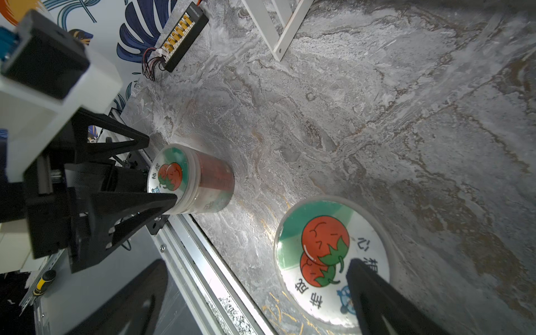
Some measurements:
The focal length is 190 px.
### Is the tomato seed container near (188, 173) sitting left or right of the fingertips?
left

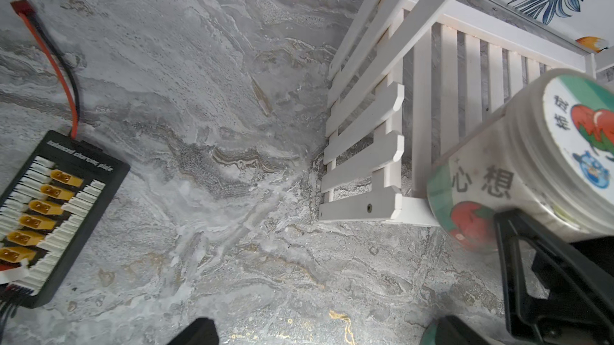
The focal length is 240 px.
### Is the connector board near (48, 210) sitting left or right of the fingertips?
left

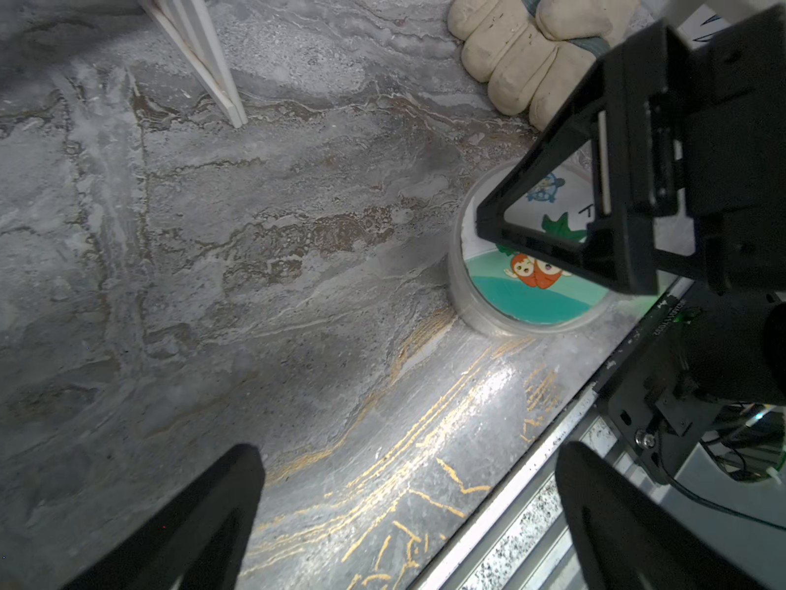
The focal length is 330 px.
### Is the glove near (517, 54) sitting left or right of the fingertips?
right

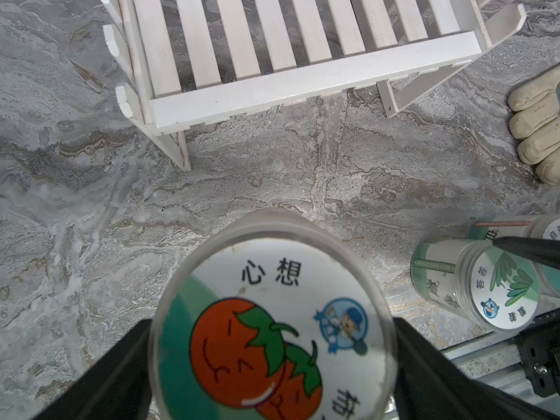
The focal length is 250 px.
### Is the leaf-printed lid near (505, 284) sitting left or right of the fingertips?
right

